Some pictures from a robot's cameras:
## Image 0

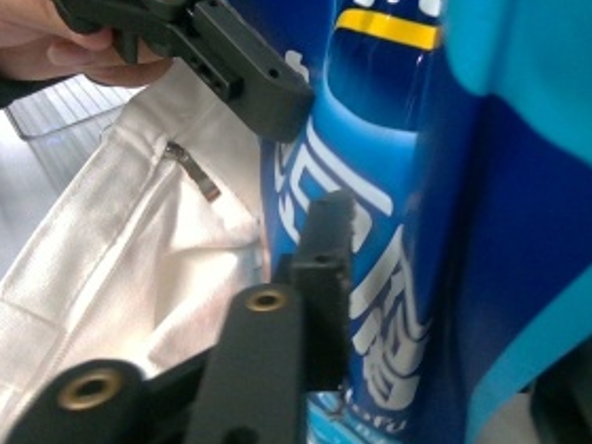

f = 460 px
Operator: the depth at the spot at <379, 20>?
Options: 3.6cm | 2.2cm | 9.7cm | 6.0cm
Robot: 9.7cm
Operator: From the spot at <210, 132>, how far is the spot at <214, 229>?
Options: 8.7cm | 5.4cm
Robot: 5.4cm
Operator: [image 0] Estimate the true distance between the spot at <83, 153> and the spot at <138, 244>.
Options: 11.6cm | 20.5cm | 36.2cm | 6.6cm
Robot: 20.5cm
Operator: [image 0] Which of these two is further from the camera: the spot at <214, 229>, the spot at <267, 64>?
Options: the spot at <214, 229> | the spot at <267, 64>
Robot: the spot at <214, 229>
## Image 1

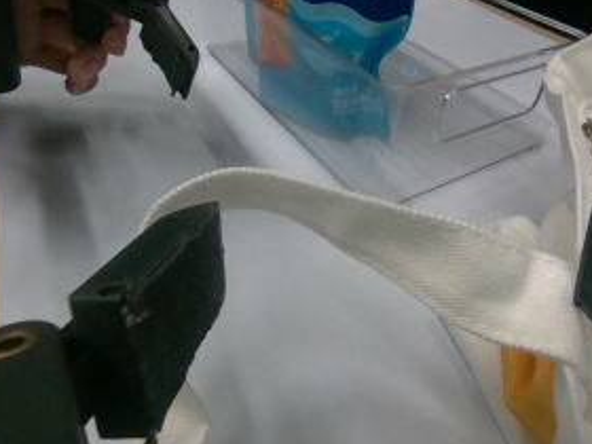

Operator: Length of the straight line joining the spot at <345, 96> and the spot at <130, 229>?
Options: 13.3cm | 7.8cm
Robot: 13.3cm
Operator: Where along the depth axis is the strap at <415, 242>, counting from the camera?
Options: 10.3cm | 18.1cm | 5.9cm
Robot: 10.3cm
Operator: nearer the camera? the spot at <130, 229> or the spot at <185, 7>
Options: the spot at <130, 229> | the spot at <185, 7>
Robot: the spot at <130, 229>
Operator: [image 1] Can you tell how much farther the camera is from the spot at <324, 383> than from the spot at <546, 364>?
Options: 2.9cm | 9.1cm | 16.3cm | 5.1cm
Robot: 5.1cm
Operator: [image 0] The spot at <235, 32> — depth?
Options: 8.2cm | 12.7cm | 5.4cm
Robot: 12.7cm
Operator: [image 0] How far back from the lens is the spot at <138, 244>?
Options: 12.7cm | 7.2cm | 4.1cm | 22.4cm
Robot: 22.4cm
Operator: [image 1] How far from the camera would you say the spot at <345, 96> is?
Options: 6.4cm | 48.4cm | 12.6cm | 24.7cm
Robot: 24.7cm
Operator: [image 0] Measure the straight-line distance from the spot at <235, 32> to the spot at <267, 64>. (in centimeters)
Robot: 1.3cm
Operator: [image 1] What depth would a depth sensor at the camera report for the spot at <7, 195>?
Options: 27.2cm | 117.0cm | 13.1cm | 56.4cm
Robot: 27.2cm
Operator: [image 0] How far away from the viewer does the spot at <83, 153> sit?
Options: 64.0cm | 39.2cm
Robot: 39.2cm
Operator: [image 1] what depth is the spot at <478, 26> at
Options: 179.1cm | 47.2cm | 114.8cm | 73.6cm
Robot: 47.2cm
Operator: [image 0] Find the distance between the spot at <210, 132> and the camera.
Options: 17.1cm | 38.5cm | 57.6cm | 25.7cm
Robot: 25.7cm
